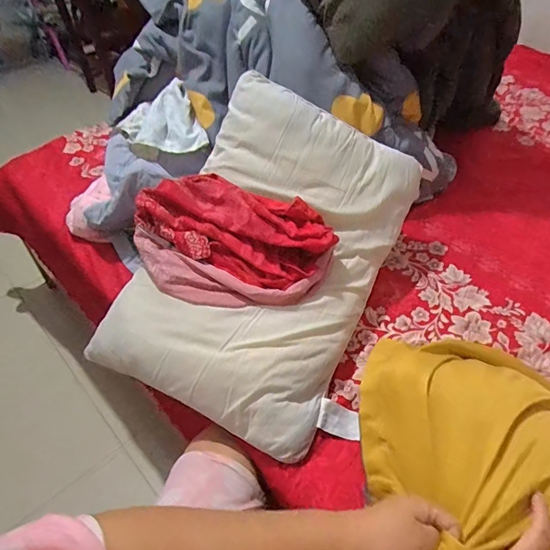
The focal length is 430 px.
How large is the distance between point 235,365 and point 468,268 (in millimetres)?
567

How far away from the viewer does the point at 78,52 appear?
95.33 inches

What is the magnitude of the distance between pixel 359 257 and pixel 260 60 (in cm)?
45.8

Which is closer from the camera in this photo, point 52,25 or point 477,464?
point 477,464

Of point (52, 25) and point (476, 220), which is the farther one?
point (52, 25)

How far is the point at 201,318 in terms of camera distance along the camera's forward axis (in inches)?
27.11

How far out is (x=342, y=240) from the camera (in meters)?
0.784

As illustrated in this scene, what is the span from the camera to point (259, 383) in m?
0.650

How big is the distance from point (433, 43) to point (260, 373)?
797mm

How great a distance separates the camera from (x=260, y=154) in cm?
80.8

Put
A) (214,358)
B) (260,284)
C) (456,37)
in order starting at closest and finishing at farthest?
(214,358), (260,284), (456,37)

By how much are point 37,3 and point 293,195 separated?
7.051 feet

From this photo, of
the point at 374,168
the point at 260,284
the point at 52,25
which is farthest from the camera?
the point at 52,25

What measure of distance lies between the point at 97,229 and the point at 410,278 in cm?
67.7

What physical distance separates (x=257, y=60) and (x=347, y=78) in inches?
7.39

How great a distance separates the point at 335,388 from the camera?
2.375ft

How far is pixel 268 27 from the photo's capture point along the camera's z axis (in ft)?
2.857

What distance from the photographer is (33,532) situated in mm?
319

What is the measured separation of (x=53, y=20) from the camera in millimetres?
2227

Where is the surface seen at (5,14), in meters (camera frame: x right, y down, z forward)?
(-1.272, -1.232, 2.028)

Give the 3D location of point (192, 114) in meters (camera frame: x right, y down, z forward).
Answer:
(-0.183, -0.354, 0.947)

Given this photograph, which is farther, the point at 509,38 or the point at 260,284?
the point at 509,38

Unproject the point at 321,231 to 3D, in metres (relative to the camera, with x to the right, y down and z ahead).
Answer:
(0.081, -0.074, 0.741)
